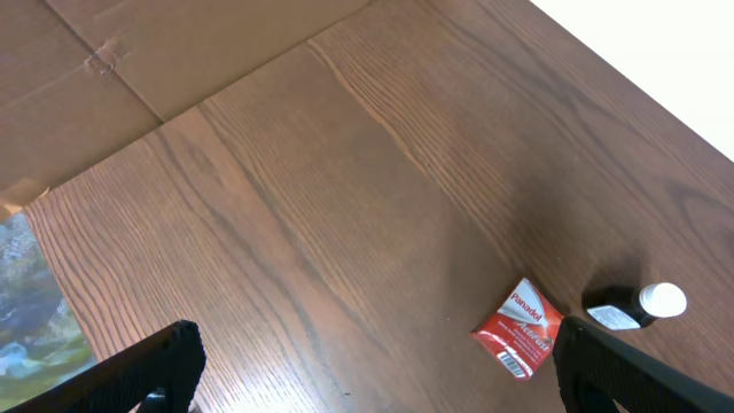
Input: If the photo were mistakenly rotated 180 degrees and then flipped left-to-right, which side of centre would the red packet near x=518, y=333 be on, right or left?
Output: Right.
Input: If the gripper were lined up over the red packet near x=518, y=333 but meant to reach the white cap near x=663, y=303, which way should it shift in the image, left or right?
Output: Right.
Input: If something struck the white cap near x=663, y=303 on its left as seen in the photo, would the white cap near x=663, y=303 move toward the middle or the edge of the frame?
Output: The edge.
